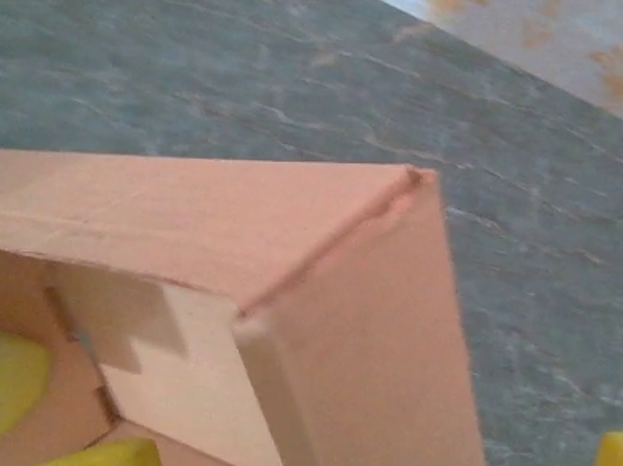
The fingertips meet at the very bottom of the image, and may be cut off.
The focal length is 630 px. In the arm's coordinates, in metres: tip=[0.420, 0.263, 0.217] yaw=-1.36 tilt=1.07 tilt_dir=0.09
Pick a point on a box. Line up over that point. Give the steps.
Box: pixel (369, 394)
Spot straight below the gripper: (377, 464)
Error right in the image ≈ -0.004 m
Error up in the image ≈ 0.006 m
Image right, in the arm's axes = (cos(yaw), sin(yaw)) = (cos(-1.36), sin(-1.36)) = (0.209, -0.978)
Image up, in the arm's axes = (-sin(yaw), cos(yaw)) = (0.978, 0.209)
Move = error right * image right + error up * image up = -0.004 * (0.209, -0.978) + 0.006 * (0.978, 0.209) = (0.005, 0.005) m
New position = tip + move = (0.420, 0.263) + (0.005, 0.005) = (0.425, 0.268) m
Distance to move = sqrt(0.005^2 + 0.005^2) = 0.007 m
Already lined up (within 0.02 m)? 0.007 < 0.02, so yes
